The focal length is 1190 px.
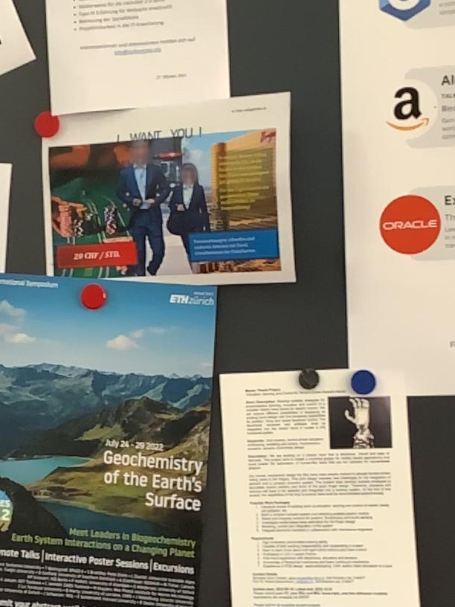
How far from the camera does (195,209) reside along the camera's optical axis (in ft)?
4.40

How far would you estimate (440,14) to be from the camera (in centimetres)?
135

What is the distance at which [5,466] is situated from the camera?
138 centimetres

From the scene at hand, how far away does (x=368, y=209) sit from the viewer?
4.42 ft

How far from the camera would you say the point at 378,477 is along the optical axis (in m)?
1.34

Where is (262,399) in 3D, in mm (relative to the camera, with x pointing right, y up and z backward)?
(39, -110, -1357)

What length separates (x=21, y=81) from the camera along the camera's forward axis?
139cm

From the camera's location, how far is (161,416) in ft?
4.49

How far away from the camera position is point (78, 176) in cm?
138

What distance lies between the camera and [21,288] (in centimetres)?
139
